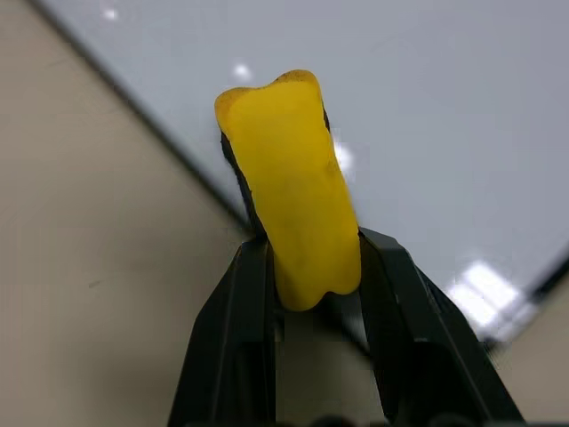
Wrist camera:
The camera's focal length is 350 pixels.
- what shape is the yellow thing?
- it's a longish block with rounded corners and a slightly wavy end.
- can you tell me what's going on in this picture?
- a black gripper is holding a yellow block-like object above a shiny whitish panel with a dark edge, which sits on a beige surface.
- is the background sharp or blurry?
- the background is pretty blurry.
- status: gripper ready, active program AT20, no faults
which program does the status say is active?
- program AT20
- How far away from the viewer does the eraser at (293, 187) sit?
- I'd estimate 8.9 centimetres.
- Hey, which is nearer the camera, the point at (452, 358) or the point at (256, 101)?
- The point at (452, 358) is the nearer one.
